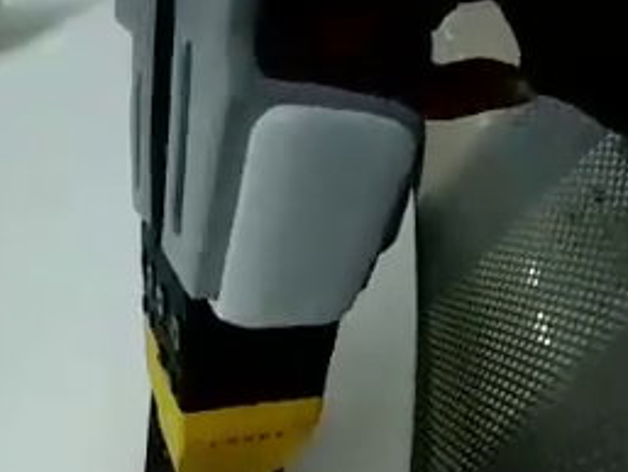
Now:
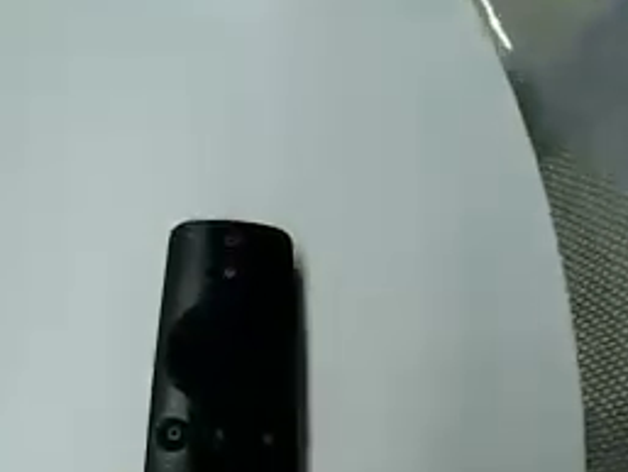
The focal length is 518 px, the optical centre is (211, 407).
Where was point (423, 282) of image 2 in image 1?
hidden
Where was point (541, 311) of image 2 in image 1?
[371, 431]
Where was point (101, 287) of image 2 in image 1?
out of view
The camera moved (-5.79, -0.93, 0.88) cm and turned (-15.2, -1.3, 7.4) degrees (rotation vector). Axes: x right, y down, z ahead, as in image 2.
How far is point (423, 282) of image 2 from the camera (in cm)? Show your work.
Same point in image 1: hidden, so can't triangulate
Depth by eye ~ 15.4 cm
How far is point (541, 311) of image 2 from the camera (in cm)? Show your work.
Same point in image 1: (371, 431)
Lens distortion: too large to triangulate
Depth by eye ~ 14.6 cm
